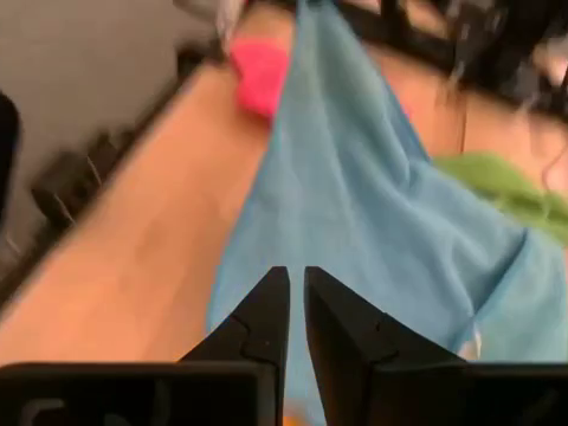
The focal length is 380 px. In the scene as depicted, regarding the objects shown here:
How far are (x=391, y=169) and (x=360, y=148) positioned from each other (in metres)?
0.032

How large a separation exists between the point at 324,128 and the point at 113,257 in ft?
0.661

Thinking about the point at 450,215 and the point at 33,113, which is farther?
the point at 33,113

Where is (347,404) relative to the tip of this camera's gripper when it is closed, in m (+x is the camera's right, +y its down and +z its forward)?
(0.008, 0.019, -0.033)

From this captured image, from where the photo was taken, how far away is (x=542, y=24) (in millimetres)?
495

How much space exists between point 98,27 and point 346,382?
6.444 feet

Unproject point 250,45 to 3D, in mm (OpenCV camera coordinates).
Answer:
(-42, -207, 474)

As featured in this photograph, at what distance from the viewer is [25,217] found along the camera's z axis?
40.12 inches

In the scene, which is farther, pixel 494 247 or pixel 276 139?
pixel 494 247

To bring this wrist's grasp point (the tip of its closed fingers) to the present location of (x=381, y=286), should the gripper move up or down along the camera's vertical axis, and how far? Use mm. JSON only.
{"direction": "down", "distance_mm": 40}

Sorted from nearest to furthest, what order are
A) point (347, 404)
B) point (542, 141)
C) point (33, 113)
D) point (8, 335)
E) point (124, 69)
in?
point (347, 404), point (8, 335), point (542, 141), point (33, 113), point (124, 69)

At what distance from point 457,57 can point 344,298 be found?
1.931ft

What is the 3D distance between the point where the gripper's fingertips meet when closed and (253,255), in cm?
16.4

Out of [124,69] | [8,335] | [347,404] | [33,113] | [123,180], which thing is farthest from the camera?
[124,69]

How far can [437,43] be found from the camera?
58.2 centimetres

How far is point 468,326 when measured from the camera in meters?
0.303

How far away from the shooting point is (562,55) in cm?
60.9

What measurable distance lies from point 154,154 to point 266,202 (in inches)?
6.38

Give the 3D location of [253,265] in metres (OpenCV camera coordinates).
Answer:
(-0.022, 0.037, 0.271)

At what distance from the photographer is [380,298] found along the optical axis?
31.0 centimetres

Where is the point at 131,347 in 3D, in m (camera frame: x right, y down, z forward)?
(-0.112, 0.099, 0.277)

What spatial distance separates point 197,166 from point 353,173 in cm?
15.6

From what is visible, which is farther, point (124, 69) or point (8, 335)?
point (124, 69)

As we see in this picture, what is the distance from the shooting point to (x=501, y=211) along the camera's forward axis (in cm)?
36.7

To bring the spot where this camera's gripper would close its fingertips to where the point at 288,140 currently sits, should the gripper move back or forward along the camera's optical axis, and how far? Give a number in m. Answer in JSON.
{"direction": "forward", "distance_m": 0.181}

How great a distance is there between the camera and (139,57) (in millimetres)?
1594

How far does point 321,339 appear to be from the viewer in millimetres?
89
